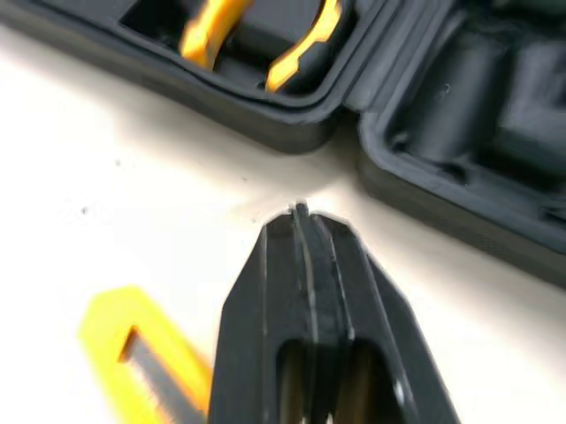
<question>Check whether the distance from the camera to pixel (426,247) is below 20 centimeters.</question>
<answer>Yes.</answer>
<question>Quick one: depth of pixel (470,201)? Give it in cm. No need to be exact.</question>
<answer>11 centimeters or so.</answer>
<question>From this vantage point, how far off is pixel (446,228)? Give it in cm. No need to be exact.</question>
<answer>I'd say 12 centimeters.</answer>
